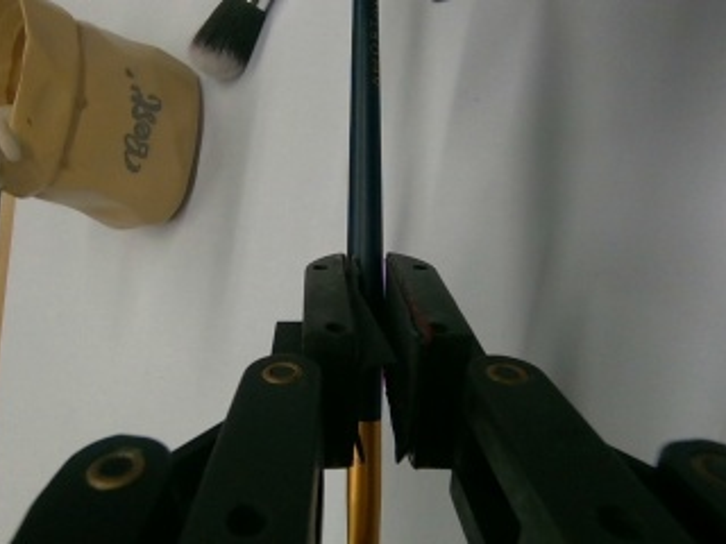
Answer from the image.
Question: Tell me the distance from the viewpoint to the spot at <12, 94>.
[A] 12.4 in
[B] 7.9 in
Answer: B

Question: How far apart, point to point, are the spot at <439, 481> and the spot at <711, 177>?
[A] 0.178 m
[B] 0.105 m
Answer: B

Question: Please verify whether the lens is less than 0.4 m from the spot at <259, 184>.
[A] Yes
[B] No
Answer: A

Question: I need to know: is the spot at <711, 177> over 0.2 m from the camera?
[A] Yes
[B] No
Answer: B

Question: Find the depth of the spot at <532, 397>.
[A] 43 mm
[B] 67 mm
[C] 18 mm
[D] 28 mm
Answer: B

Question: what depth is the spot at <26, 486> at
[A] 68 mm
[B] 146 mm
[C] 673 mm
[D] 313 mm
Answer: D

